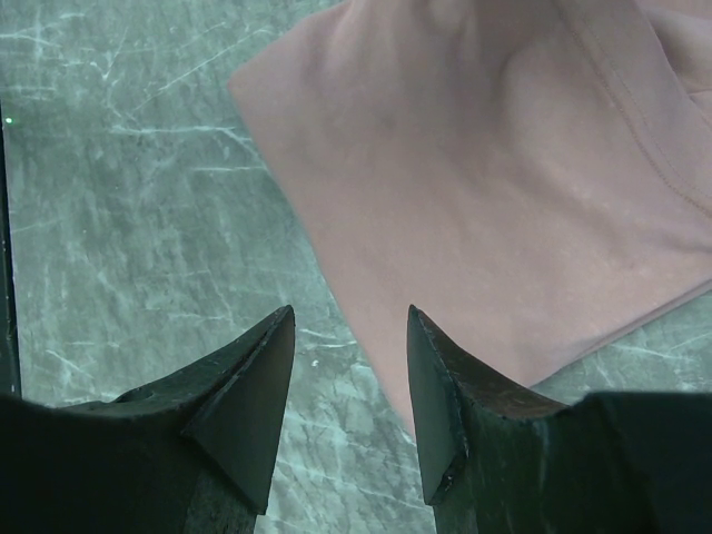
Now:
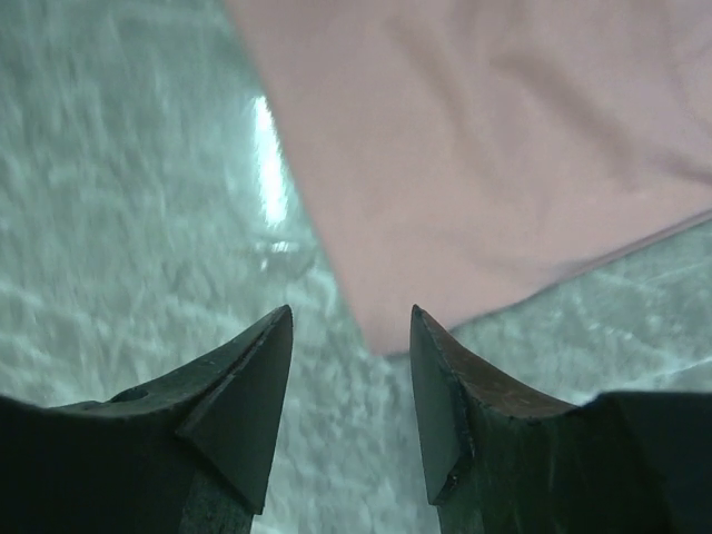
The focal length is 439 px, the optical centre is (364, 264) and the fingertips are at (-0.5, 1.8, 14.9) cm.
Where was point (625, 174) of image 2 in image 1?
[622, 253]
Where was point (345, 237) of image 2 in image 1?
[379, 333]
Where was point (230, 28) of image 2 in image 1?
[272, 172]
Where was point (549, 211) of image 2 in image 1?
[556, 294]
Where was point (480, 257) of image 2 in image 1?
[500, 341]
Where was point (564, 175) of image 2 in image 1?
[565, 259]
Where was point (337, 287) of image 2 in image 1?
[378, 379]
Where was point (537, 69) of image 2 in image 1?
[526, 173]
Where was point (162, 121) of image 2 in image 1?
[227, 254]
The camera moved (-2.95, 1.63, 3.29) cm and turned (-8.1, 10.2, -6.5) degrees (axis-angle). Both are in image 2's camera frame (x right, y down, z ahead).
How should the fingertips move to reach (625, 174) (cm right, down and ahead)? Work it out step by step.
In image 1: (622, 253)
Lens distortion: small
With the camera's turn undone = (622, 253) rotated by (8.1, -10.2, 6.5) degrees = (531, 217)
Shift in x = 531 - 625 = -94 px
Pixels from centre = 531 - 364 = 167 px
Depth = (focal length × move right - pixels from centre × move ahead) / shift = (439 × (-2.95) - 167 × 3.29) / (-94) = (-1295.05 - 549.43) / (-94) = -1844.48 / (-94) = 19.6 cm
Right of the camera ≈ 11.8 cm
Down from the camera ≈ -4.1 cm
From the fingertips = (right, down, depth) - fingertips = (11.8, -4.1, 19.6) - (-0.5, 1.8, 14.9) = (12.3, -5.9, 4.7) cm
Between the fingers? no
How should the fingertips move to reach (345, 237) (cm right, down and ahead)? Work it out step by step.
In image 1: (379, 333)
Lens distortion: small
With the camera's turn undone = (379, 333) rotated by (8.1, -10.2, 6.5) degrees = (296, 268)
Shift in x = 296 - 345 = -49 px
Pixels from centre = 296 - 364 = -68 px
Depth = (focal length × move right - pixels from centre × move ahead) / shift = (439 × (-2.95) - (-68) × 3.29) / (-49) = (-1295.05 - (-223.72)) / (-49) = -1071.33 / (-49) = 21.9 cm
Right of the camera = (x - centre x) × depth / focal length = (345 - 364) × 21.9 / 439 = -0.9 cm
Down from the camera = (y - centre y) × depth / focal length = (237 - 264) × 21.9 / 439 = -1.3 cm
From the fingertips = (right, down, depth) - fingertips = (-0.9, -1.3, 21.9) - (-0.5, 1.8, 14.9) = (-0.4, -3.1, 7.0) cm
Between the fingers? no
